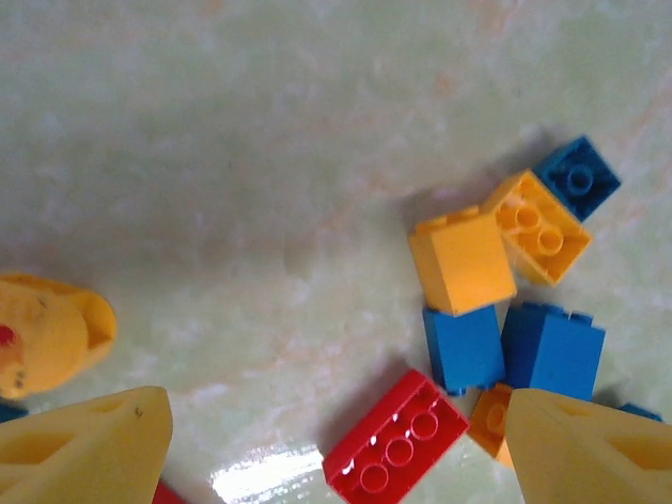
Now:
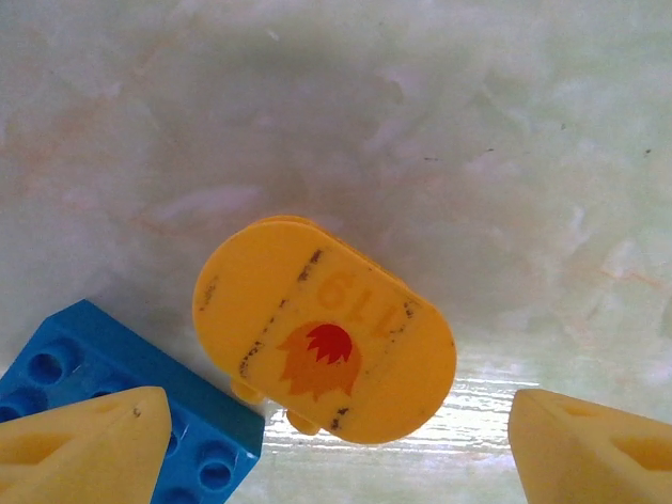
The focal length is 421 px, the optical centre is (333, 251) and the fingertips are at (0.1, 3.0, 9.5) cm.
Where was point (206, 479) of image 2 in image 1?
out of view
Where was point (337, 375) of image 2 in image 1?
[9, 354]
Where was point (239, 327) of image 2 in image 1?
out of view
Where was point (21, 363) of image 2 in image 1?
out of view
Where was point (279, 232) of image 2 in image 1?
out of view
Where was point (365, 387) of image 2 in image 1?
[30, 355]
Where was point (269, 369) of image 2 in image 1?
out of view
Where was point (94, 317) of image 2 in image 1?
out of view
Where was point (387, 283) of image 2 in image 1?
[24, 291]
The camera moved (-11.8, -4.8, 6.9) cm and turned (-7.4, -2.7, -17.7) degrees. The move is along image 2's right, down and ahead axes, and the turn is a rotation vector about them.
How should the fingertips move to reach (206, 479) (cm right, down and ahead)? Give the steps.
In image 1: out of view, so can't triangulate
Depth by eye ≈ 11.0 cm
Right of the camera = (x − centre x) × depth ÷ focal length = (206 − 333) × 11.0 ÷ 421 = -3.3 cm
Down from the camera = (y − centre y) × depth ÷ focal length = (479 − 251) × 11.0 ÷ 421 = 6.0 cm
Offset = (right, down, depth) − fingertips = (-3.3, 6.0, 11.0) − (0.1, 3.0, 9.5) = (-3.4, 3.0, 1.5) cm
If I closed now, would that point be between the fingertips? no
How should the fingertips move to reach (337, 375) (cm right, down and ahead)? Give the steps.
In image 1: (9, 354)
Lens distortion: small
Corrected for the turn = (9, 354) rotated by (7.4, 2.7, 17.7) degrees = (35, 201)
Shift in x = 35 − 337 = -302 px
Pixels from centre = 35 − 333 = -298 px
Depth = (focal length × move right − pixels from centre × move ahead) ÷ shift = (421 × (-11.8) − (-298) × 6.9) ÷ (-302) = (-4967.8 − (-2056.2)) ÷ (-302) = -2911.6 ÷ (-302) = 9.6 cm
Right of the camera = (x − centre x) × depth ÷ focal length = (337 − 333) × 9.6 ÷ 421 = 0.1 cm
Down from the camera = (y − centre y) × depth ÷ focal length = (375 − 251) × 9.6 ÷ 421 = 2.8 cm
Offset = (right, down, depth) − fingertips = (0.1, 2.8, 9.6) − (0.1, 3.0, 9.5) = (0.0, -0.2, 0.1) cm
If I closed now, would that point be between the fingertips? yes
